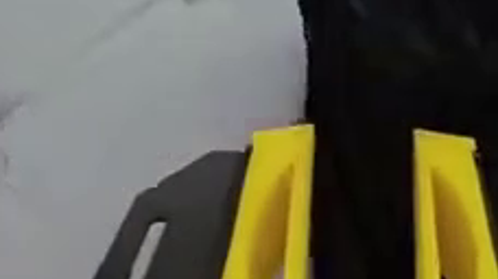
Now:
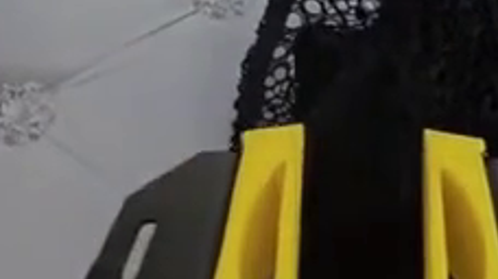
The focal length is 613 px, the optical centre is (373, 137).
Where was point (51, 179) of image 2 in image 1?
[19, 237]
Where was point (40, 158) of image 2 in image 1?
[2, 211]
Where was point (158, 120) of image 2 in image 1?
[136, 146]
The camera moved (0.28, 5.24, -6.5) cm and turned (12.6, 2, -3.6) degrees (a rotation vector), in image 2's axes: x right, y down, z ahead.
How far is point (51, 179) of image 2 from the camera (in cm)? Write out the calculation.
In image 1: (19, 237)
Lens distortion: too large to triangulate
Depth: about 25.1 cm
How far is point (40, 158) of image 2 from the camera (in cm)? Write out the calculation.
In image 1: (2, 211)
Lens distortion: too large to triangulate
Depth: about 25.3 cm
